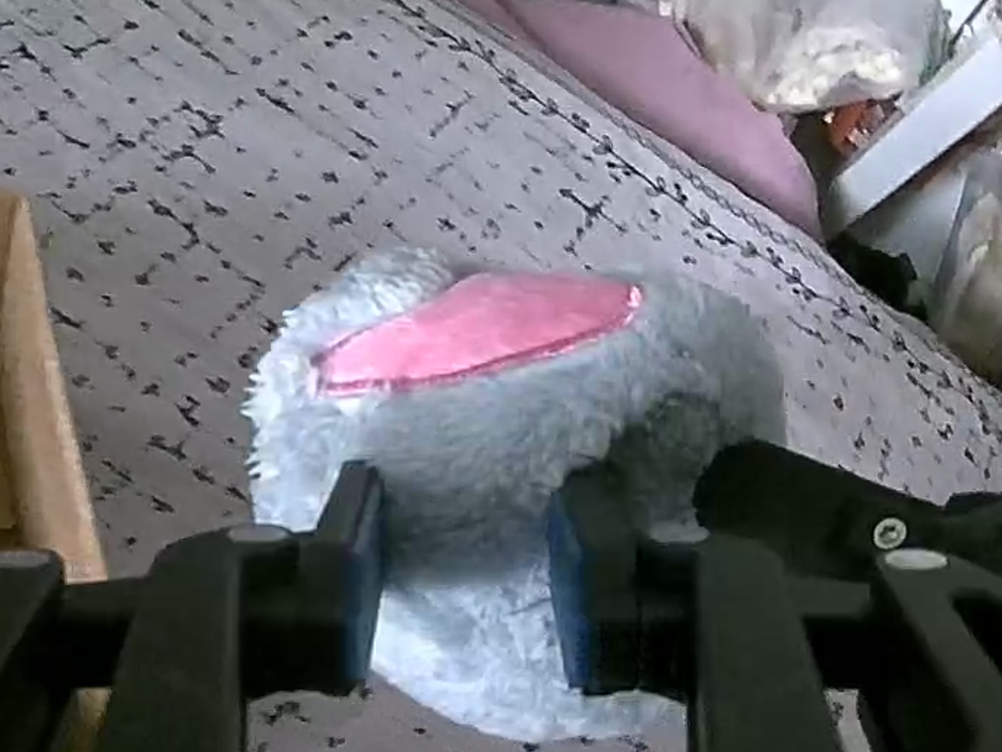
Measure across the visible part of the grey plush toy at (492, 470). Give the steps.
True size ≈ 6.8 cm
Edge pixels: (401, 691), (575, 269)
Size in pixels = sqrt((575 - 401)^2 + (691 - 269)^2) = 456 px
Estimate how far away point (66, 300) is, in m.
0.424
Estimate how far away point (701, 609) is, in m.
0.086
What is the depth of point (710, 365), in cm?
15.6
